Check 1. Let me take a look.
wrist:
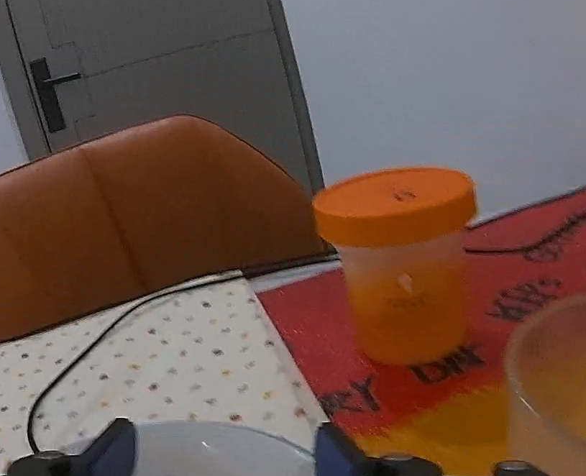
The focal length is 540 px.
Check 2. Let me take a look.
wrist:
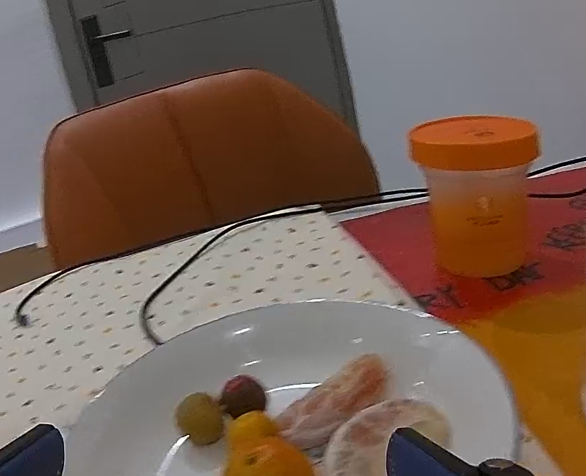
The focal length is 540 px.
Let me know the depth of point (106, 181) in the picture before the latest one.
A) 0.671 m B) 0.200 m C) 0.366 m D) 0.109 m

A

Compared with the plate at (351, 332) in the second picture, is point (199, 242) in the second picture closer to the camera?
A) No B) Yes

A

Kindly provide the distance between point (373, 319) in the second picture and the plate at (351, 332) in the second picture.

0.014 m

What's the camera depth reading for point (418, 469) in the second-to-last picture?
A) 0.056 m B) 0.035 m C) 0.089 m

C

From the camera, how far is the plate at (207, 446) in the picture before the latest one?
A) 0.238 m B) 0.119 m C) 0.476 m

A

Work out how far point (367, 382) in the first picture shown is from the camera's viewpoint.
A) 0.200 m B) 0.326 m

B

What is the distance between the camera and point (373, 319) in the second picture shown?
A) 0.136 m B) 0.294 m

B

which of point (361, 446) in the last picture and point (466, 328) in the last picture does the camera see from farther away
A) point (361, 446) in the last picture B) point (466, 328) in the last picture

B

